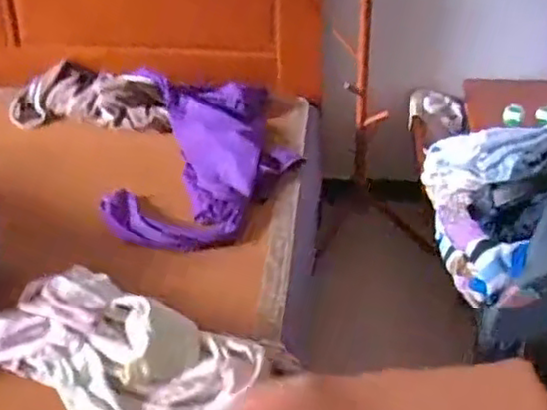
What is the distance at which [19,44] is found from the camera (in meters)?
2.161

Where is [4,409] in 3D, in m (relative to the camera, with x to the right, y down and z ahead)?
(-0.411, 0.317, 1.138)

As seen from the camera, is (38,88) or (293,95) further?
(293,95)

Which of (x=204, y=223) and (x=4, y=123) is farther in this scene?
(x=4, y=123)

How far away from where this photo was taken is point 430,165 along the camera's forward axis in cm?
160.7

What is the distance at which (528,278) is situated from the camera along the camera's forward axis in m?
1.210

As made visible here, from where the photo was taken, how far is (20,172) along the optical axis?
2.290 meters

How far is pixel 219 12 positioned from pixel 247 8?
95mm

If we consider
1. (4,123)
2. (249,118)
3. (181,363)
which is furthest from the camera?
(4,123)

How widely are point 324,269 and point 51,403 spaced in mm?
870

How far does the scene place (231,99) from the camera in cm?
189.4

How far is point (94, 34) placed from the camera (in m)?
2.122

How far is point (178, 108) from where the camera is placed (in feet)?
5.910

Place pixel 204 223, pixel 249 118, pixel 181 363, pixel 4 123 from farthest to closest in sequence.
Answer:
pixel 4 123, pixel 249 118, pixel 204 223, pixel 181 363

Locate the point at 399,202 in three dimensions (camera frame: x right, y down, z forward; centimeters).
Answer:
(38.4, -0.8, 201.2)

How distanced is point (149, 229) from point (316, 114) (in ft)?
2.065

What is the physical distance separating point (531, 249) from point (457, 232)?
0.710 ft

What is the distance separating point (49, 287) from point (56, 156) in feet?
3.577

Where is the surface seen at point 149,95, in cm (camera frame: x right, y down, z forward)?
(-32.0, -29.4, 183.8)

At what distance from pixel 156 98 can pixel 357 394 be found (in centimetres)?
151.5

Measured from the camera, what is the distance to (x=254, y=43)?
206.4 cm

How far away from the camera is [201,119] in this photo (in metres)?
1.750

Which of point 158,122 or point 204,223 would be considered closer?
point 204,223
